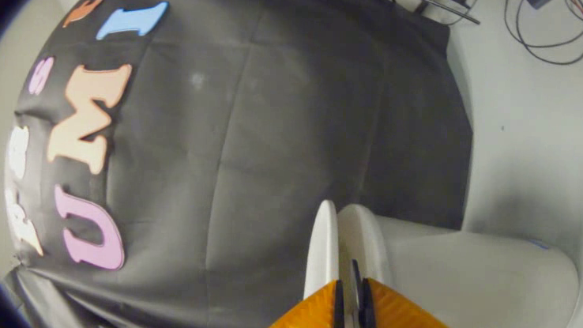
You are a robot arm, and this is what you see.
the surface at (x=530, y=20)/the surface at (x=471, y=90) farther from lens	the surface at (x=471, y=90)
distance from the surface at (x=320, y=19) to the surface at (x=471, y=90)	50.5cm
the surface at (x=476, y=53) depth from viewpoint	54.5cm
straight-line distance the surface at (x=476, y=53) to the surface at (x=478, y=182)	46.1cm
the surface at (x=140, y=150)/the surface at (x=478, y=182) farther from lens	the surface at (x=140, y=150)
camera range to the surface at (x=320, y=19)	61.5cm
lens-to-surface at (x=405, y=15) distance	67.0cm
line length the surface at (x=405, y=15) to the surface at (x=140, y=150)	98.3cm
